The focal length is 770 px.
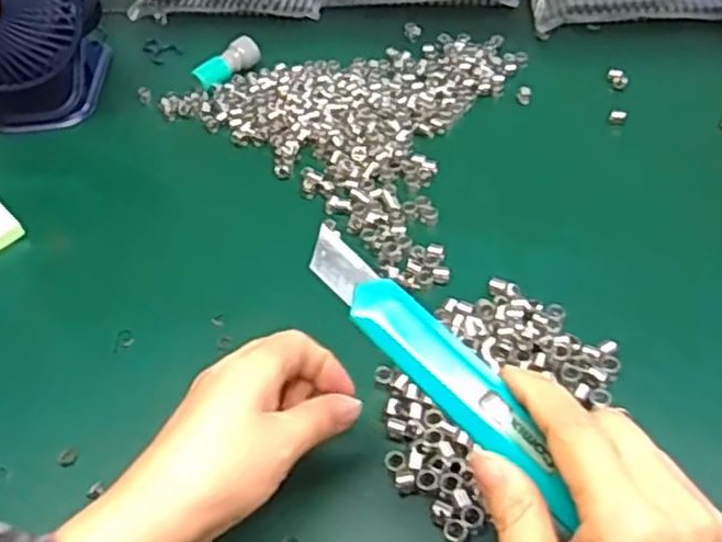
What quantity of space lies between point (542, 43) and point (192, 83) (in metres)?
0.300

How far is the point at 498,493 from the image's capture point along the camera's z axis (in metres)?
0.277

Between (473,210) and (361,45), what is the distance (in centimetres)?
22.9

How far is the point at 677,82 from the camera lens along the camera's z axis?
599 millimetres

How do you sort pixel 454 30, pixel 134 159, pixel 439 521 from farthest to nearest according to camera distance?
pixel 454 30 → pixel 134 159 → pixel 439 521

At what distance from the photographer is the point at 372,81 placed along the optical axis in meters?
0.617

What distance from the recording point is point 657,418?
1.290 ft

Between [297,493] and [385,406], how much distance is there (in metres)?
0.064

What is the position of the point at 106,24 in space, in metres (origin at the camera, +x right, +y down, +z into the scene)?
(-0.250, -0.243, 0.741)

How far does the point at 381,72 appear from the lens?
626 millimetres

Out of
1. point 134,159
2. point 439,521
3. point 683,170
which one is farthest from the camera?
point 134,159

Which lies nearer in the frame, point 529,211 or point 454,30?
point 529,211

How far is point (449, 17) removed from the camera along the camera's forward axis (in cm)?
68.8

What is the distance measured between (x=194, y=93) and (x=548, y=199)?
0.977ft

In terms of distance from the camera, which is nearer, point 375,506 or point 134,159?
point 375,506

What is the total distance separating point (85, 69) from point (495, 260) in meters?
0.386

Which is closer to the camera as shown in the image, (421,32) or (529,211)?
(529,211)

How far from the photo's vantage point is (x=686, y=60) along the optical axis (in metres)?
0.617

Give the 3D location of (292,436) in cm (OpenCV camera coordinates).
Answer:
(-2.9, 6.9, 32.9)

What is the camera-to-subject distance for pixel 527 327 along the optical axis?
426 millimetres

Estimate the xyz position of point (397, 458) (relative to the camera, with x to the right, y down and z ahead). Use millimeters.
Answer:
(18, 90, 382)

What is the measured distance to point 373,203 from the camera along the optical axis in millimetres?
515

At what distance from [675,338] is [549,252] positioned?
93 millimetres
